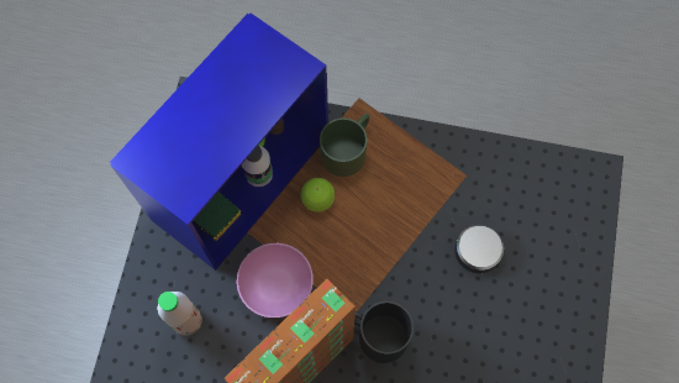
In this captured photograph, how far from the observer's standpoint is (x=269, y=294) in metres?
1.447

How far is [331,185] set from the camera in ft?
4.841

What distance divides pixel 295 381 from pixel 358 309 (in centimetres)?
24.1

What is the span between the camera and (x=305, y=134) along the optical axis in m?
1.550

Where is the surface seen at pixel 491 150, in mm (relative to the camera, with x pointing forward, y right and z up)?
(1546, 293, 79)

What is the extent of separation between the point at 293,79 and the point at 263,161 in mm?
208

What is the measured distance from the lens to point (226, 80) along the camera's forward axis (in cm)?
128.2

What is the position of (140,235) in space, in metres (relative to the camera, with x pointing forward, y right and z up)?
(1.491, -0.370, -0.081)

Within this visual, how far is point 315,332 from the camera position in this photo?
1136 millimetres

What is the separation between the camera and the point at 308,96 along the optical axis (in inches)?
56.70

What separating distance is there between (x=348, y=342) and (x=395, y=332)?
86 millimetres

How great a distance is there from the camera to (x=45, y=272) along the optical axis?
2.264 metres

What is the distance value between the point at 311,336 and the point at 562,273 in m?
0.556

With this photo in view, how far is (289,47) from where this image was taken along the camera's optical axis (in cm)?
130.2

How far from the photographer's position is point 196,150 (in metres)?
1.242

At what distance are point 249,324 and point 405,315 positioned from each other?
28.5 centimetres

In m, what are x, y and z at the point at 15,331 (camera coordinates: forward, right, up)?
(2.208, -0.892, -0.386)
